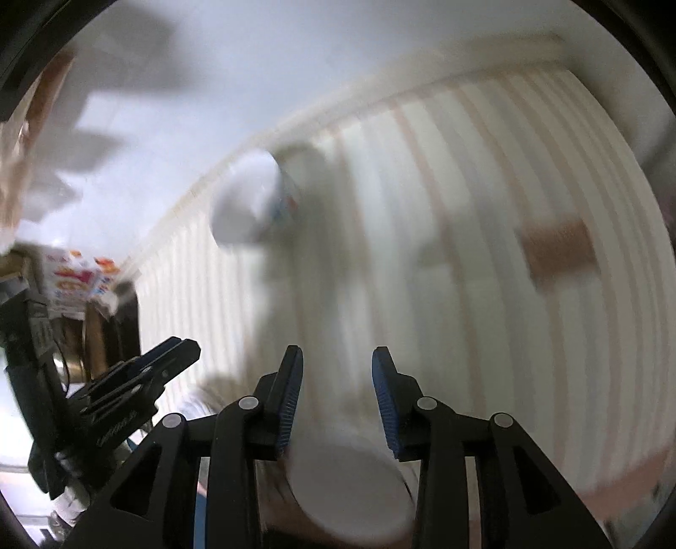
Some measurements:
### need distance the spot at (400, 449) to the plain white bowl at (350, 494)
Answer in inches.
roughly 8.9 inches

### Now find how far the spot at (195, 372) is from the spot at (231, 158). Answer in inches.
roughly 13.1 inches

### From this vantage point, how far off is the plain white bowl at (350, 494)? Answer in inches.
roughly 8.4 inches

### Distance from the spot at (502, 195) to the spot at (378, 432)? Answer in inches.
roughly 9.5 inches

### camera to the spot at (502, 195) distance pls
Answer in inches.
roughly 7.4 inches

